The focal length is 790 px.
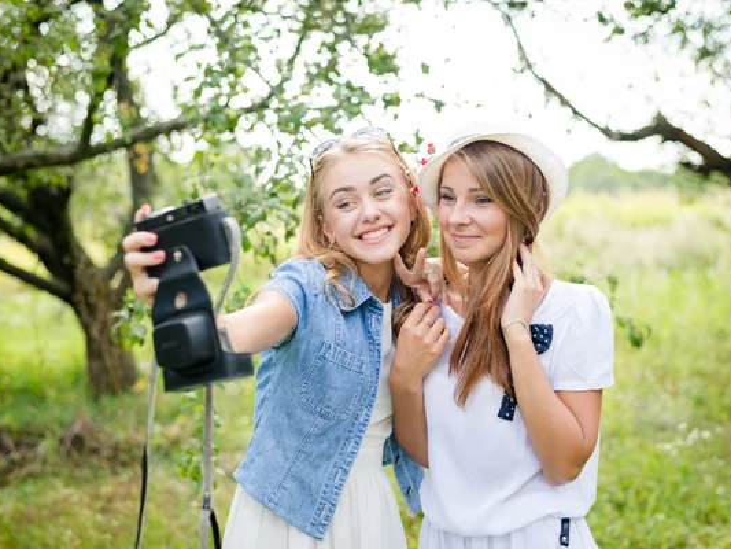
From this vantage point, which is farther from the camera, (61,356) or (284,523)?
(61,356)

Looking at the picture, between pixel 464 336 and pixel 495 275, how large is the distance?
0.18 metres

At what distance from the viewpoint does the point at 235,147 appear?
3.83m

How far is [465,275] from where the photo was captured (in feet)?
7.67

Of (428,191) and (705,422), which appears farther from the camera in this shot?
(705,422)

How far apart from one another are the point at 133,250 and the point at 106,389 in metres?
5.89

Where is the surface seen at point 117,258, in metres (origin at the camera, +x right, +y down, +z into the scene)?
(-1.98, -0.13, 6.23)

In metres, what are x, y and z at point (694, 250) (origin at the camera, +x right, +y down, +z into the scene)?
(4.33, -0.32, 10.42)

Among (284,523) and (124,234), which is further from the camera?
(124,234)

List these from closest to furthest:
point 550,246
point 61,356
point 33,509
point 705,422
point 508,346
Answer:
point 508,346, point 33,509, point 705,422, point 61,356, point 550,246

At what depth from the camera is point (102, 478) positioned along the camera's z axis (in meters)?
5.34

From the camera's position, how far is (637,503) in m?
4.58

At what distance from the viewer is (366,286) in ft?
7.29

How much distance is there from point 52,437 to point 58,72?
10.6 feet

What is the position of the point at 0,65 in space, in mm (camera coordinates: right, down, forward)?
(-1653, -948, 3531)

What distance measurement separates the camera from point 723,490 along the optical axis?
15.1 feet

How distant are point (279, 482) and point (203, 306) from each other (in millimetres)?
835

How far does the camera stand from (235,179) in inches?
114

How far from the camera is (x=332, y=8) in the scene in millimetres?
3186

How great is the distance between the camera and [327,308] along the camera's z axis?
203 centimetres

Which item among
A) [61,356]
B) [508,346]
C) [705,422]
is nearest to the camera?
[508,346]

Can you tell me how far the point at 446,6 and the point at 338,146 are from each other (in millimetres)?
1148

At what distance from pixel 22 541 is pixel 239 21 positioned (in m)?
3.07
